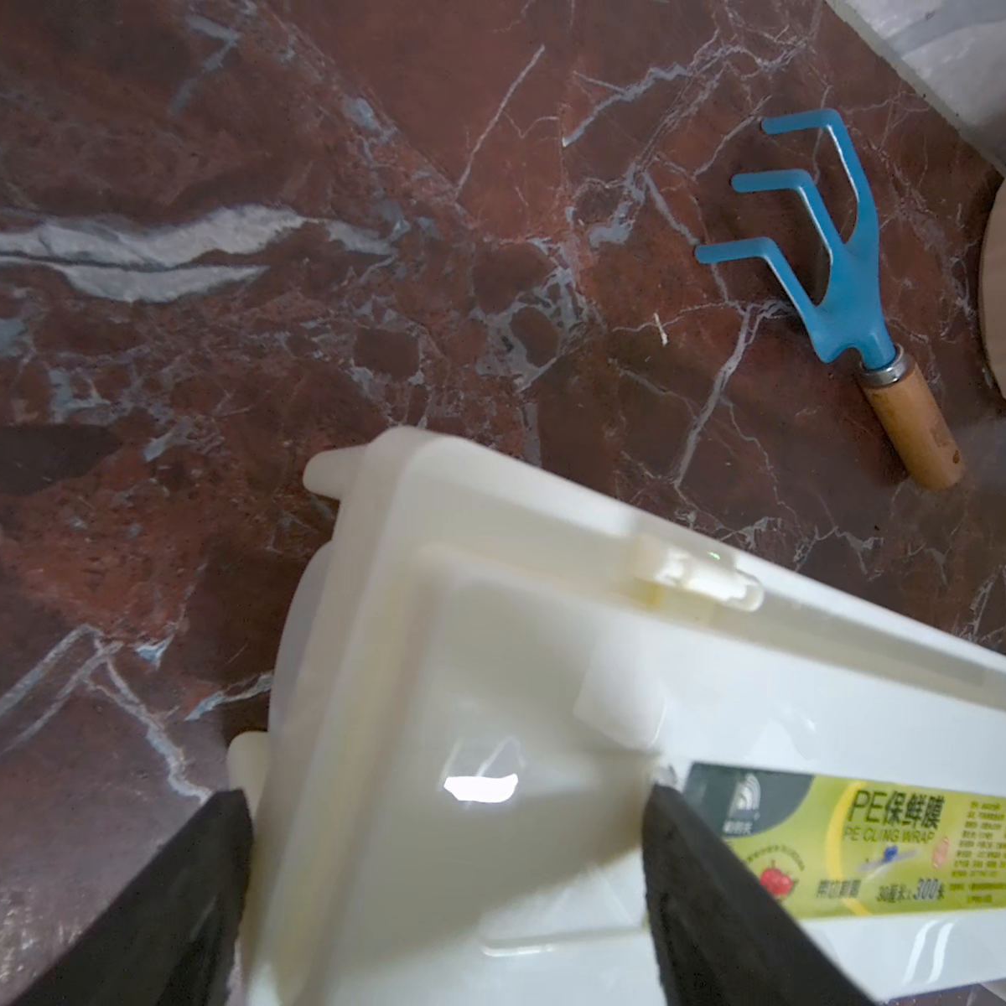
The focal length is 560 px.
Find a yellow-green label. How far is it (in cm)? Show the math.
Pixel: (886, 844)
Edges: (879, 915), (894, 783)
Size in the image = √((894 - 879)² + (915 - 783)²) = 133 px
Actual size ≈ 3.2 cm
Depth = focal length × actual size / size in the image = 560 × 3.2 / 133 = 13.5 cm
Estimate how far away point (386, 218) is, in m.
0.165
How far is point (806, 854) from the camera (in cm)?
12.1
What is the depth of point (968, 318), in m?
0.326
